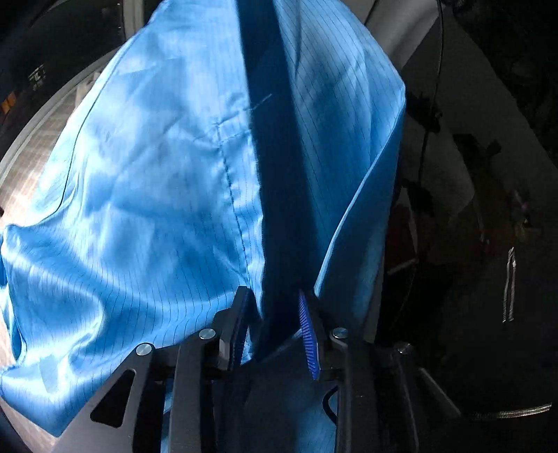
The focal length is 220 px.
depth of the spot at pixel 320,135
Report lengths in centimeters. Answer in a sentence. The camera sees the spot at pixel 320,135 at a depth of 11.0 centimeters.
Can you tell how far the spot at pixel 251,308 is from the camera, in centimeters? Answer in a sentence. The depth of the spot at pixel 251,308 is 9.7 centimeters.
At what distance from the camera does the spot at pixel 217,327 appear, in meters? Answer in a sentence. The distance from the camera to the spot at pixel 217,327 is 0.075 meters.
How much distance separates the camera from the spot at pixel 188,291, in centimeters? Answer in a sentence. The distance between the lens and the spot at pixel 188,291 is 12.7 centimeters.
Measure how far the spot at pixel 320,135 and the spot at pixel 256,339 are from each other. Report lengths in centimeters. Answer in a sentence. From the spot at pixel 320,135 to the spot at pixel 256,339 it is 11.3 centimeters.
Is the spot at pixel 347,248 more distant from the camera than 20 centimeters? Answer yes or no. No.
